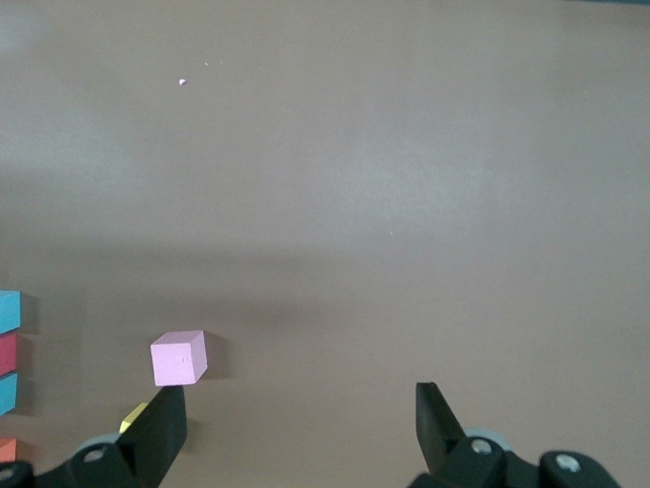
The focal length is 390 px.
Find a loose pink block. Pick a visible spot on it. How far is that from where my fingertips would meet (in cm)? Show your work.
Where the fingertips would meet: at (301, 388), depth: about 16.4 cm
Loose pink block: at (179, 358), depth: about 56.8 cm
Ahead = object depth - fingertip depth = 56.8 - 16.4 = 40.4 cm
Right of the fingertips: about -20.4 cm
Down from the fingertips: about 10.4 cm
Distance = sqrt(ahead^2 + right^2 + down^2) = sqrt(40.4^2 + (-20.4)^2 + 10.4^2) = 46.4 cm
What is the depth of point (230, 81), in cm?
59.5
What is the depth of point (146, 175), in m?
0.61
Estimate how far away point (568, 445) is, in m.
0.62
